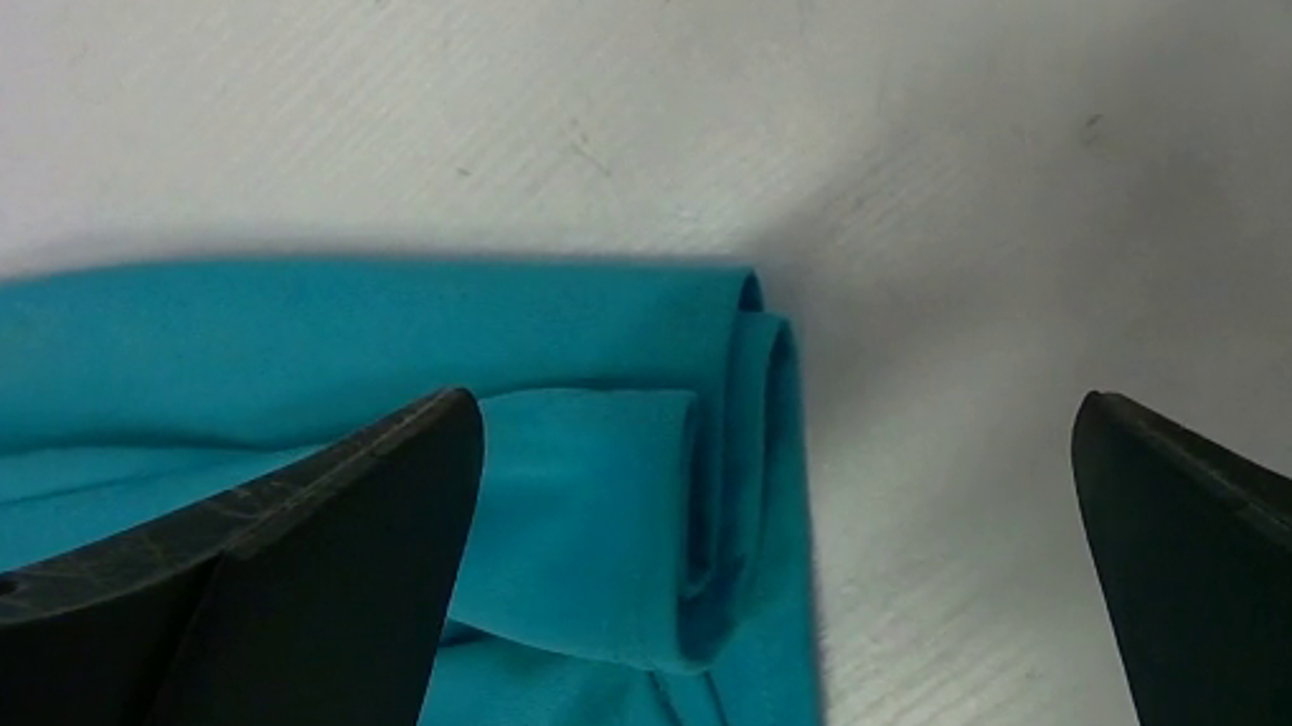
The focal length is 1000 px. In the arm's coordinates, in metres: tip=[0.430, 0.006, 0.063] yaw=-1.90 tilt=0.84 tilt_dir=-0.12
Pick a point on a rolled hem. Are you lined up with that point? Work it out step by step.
Rolled hem: pixel (744, 455)
Where the gripper would land, going straight down: (821, 352)
Offset right in the picture: about -0.012 m
Offset up in the picture: about -0.019 m
Picture right, in the arm's axes = (cos(yaw), sin(yaw)) = (cos(-1.90), sin(-1.90)) = (-0.323, -0.946)
Picture up, in the arm's axes = (-sin(yaw), cos(yaw)) = (0.946, -0.323)
Move = offset right * picture right + offset up * picture up = -0.012 * (-0.323, -0.946) + (-0.019) * (0.946, -0.323) = (-0.014, 0.017) m
New position = tip + move = (0.430, 0.006) + (-0.014, 0.017) = (0.416, 0.023) m
Length of the move = sqrt((-0.014)^2 + 0.017^2) = 0.022 m
Lined up (within 0.02 m)? 0.022 >= 0.02, so no
